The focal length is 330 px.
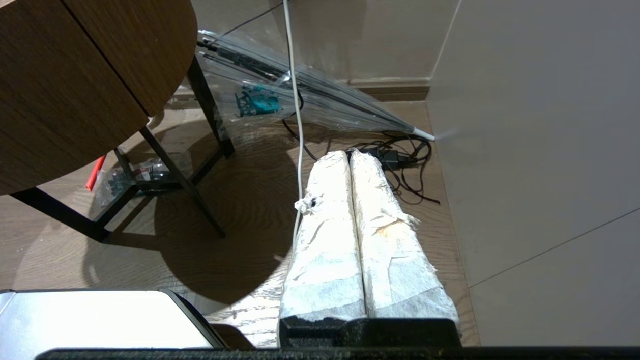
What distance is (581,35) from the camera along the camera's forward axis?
0.32 meters

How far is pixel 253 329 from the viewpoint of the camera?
671 millimetres

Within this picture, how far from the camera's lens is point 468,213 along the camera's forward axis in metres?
0.63

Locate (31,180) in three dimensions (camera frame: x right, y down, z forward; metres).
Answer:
(-0.283, 0.000, 0.316)

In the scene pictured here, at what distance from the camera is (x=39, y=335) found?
1.354 feet

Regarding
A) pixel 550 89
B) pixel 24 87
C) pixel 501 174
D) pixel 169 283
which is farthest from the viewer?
pixel 169 283

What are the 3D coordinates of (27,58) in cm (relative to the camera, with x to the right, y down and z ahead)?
(-21.4, -8.9, 23.6)

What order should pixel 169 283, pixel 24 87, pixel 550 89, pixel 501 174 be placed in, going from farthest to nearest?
pixel 169 283
pixel 501 174
pixel 550 89
pixel 24 87

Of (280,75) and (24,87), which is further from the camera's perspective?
(280,75)

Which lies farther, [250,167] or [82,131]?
[250,167]

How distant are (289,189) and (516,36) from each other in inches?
22.44

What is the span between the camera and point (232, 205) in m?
0.81

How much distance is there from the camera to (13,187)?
315mm

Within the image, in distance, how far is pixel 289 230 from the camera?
30.77 inches

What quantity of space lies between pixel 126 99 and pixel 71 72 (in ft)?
0.18

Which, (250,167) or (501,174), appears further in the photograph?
(250,167)

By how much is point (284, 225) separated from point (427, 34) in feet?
1.71

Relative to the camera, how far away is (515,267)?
467mm

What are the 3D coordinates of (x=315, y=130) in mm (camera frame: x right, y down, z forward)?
(-16, -138, 915)

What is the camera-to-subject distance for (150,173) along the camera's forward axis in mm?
796

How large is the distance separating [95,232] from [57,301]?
32.3 cm

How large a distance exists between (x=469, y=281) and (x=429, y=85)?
46.7 cm

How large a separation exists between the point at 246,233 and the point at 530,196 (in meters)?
0.58
